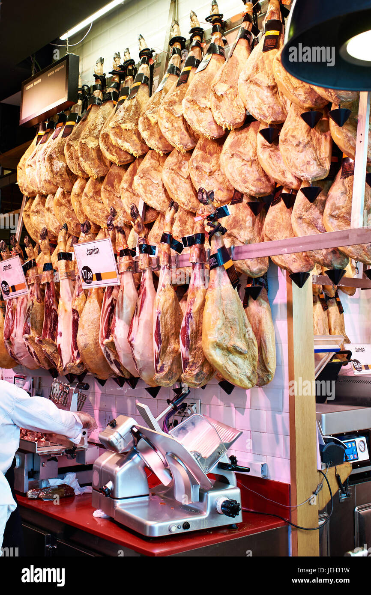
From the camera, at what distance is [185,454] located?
113 inches

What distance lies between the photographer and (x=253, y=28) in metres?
3.45

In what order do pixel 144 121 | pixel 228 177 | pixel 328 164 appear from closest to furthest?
1. pixel 328 164
2. pixel 228 177
3. pixel 144 121

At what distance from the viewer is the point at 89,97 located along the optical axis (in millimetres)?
5289

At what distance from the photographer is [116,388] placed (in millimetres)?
4766

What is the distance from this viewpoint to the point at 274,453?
132 inches

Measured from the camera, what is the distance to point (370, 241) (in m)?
2.42

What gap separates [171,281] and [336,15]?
2.43 meters

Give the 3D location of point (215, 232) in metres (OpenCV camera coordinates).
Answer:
(0.19, -0.40, 3.14)

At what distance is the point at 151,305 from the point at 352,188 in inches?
65.4

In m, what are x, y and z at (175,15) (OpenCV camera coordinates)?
(-0.09, -2.51, 4.52)

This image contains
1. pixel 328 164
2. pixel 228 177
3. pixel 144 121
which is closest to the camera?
pixel 328 164

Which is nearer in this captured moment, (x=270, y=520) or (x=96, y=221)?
(x=270, y=520)

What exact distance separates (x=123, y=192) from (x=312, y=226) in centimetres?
191

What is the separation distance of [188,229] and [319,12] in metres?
2.44

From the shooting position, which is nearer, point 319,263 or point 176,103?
point 319,263

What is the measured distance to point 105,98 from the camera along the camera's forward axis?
15.5ft

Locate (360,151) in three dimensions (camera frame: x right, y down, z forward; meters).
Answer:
(0.85, -0.71, 2.47)

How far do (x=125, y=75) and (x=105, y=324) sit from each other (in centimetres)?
243

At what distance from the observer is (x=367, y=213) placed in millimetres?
2598

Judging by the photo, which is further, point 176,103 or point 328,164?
point 176,103

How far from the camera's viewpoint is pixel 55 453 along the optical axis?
3869 millimetres

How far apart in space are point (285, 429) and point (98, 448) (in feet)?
5.71
